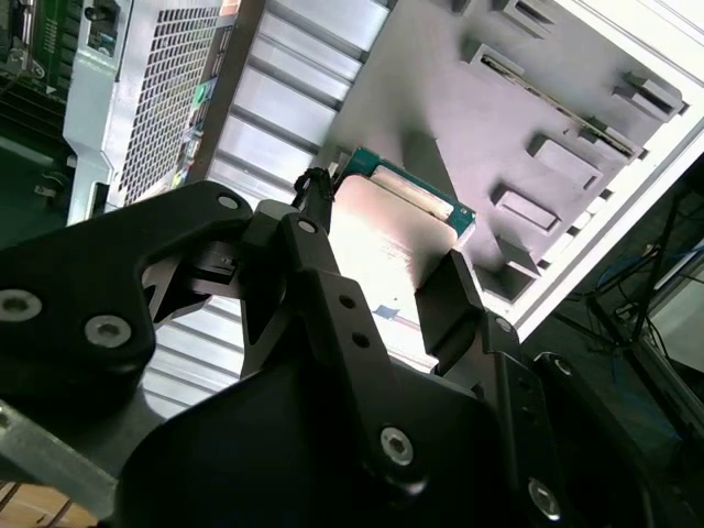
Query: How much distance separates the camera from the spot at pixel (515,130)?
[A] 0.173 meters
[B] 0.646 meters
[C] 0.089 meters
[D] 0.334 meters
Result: D
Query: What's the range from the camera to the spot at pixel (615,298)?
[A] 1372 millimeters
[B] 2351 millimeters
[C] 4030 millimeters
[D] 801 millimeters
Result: A
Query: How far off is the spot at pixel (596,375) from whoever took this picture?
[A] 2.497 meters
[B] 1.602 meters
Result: B
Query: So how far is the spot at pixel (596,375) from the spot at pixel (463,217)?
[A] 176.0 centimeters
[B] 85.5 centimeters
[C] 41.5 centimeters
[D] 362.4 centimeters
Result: A
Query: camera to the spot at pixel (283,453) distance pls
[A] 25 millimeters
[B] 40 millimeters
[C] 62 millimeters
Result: C
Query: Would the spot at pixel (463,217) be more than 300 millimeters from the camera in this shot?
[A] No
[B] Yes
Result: A
